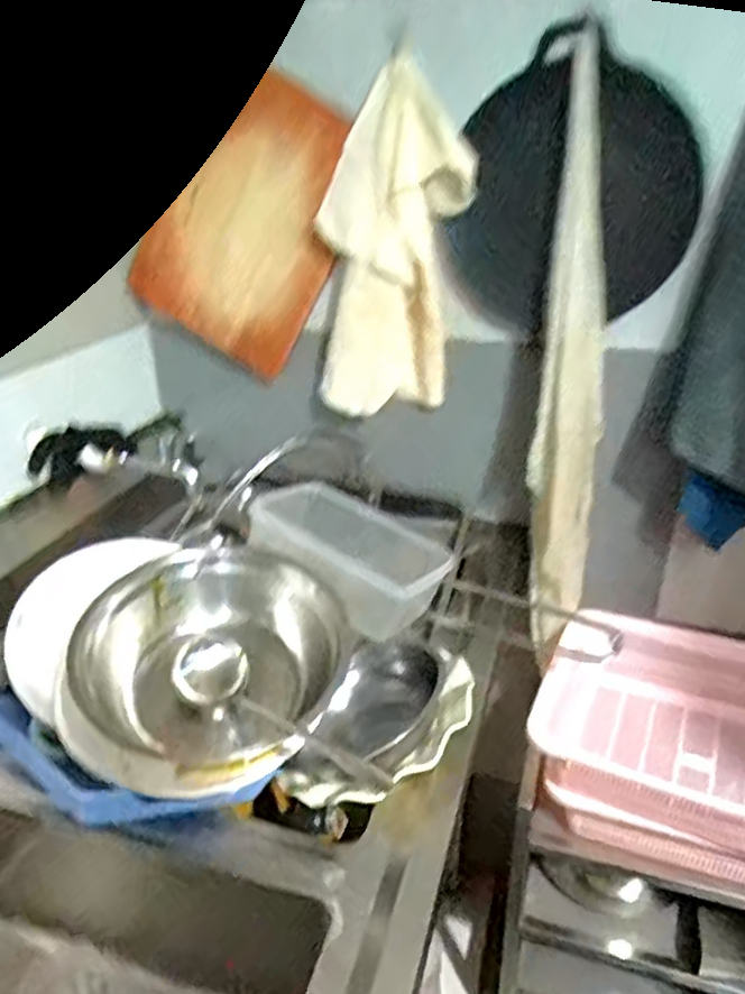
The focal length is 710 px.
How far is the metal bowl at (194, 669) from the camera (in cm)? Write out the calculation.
Edges: (103, 591), (309, 722)
True span ≈ 23.4 cm
Apparent span = √((309 - 103)² + (722 - 591)²) = 244 px
Depth = focal length · true span / apparent span = 710 · 23.4 / 244 = 68.1 cm
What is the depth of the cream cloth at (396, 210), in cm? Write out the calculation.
Edges: (407, 51), (350, 418)
True span ≈ 47.9 cm
Apparent span = √((407 - 350)² + (418 - 51)²) = 371 px
Depth = focal length · true span / apparent span = 710 · 47.9 / 371 = 91.7 cm
